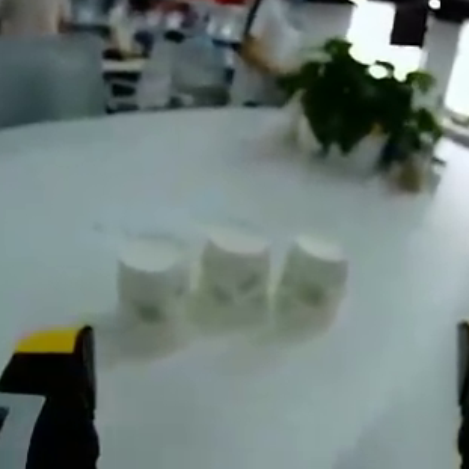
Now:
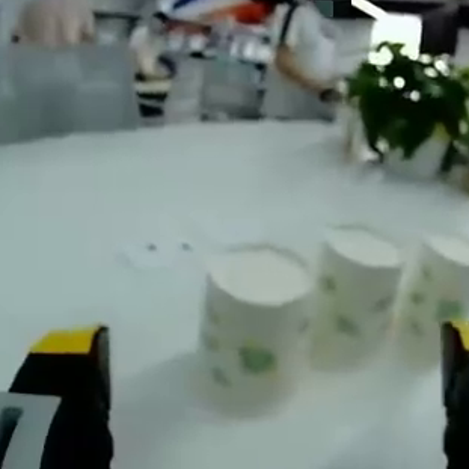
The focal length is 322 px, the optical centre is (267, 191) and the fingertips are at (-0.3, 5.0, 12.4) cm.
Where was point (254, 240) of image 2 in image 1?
[204, 228]
